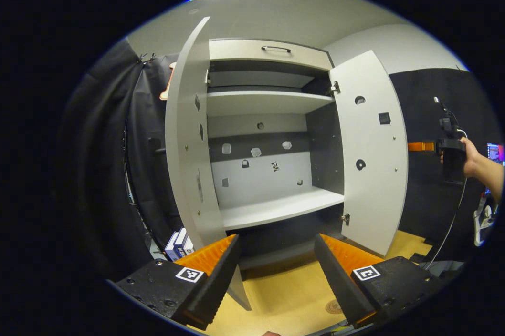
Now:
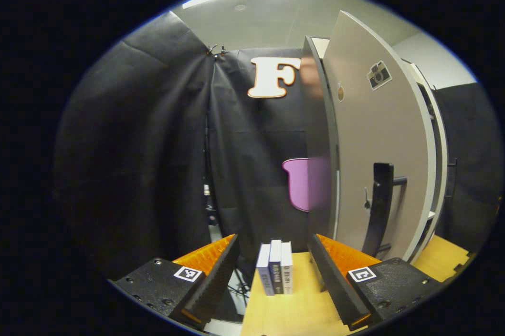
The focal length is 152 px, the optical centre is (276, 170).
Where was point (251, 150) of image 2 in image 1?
[160, 147]
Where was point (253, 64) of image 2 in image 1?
[171, 69]
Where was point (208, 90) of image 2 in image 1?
[130, 97]
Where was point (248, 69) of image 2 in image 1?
[165, 74]
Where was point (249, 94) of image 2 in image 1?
[161, 97]
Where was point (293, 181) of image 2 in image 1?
hidden
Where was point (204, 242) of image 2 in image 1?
[135, 236]
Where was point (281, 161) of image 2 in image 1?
hidden
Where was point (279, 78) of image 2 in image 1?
hidden
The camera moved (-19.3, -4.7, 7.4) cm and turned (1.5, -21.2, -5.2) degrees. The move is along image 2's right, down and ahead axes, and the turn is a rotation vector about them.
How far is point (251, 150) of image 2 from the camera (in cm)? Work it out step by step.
Same point in image 1: (160, 147)
Lens distortion: too large to triangulate
Estimated depth ≈ 67.9 cm
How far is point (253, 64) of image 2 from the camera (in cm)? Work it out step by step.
Same point in image 1: (171, 69)
Lens distortion: too large to triangulate
Estimated depth ≈ 60.7 cm
